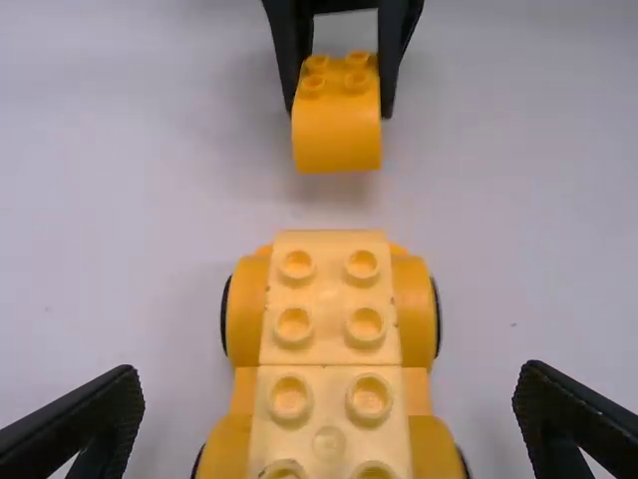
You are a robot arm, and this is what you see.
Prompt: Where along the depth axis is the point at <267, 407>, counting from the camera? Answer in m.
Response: approximately 0.079 metres

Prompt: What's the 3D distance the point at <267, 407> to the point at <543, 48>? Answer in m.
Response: approximately 0.273 metres

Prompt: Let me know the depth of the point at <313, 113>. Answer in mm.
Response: approximately 137 millimetres

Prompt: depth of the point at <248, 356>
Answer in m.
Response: approximately 0.101 metres

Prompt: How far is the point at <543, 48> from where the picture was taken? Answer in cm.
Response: approximately 24.4 centimetres

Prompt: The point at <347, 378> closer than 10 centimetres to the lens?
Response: yes

